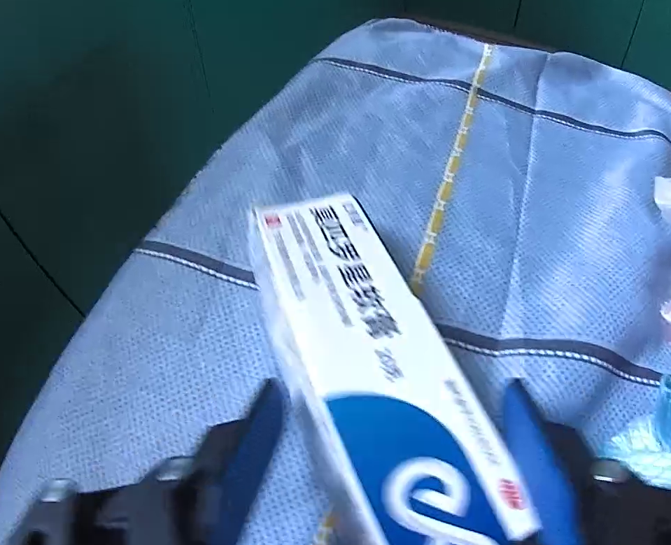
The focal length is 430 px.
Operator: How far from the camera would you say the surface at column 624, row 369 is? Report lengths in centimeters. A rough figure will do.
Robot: Approximately 13 cm
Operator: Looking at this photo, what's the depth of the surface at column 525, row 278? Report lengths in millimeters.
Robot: Approximately 164 mm
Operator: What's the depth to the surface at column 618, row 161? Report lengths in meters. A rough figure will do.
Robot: Approximately 0.20 m
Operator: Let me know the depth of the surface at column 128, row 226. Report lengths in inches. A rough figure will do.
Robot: Approximately 22 in
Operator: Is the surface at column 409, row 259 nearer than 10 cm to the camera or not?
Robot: Nope
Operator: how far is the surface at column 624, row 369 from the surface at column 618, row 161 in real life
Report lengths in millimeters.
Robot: Approximately 128 mm
